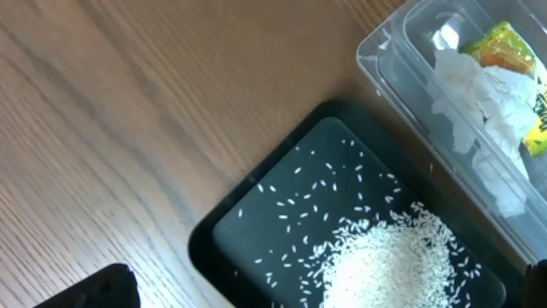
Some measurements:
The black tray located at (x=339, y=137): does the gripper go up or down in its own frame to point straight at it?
Down.
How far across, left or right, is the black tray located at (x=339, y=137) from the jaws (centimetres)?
1.1 centimetres right.
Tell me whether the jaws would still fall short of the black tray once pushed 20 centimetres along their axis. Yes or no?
Yes.
